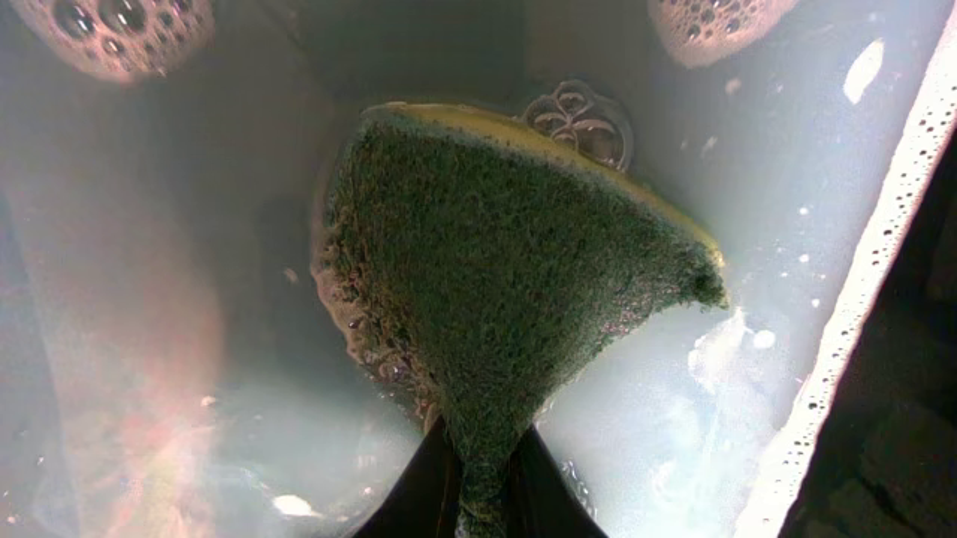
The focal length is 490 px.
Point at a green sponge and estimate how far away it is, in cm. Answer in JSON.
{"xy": [503, 256], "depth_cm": 7.7}
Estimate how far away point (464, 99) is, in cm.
7.8
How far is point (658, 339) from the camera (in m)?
0.098
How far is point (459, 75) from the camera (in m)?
0.077
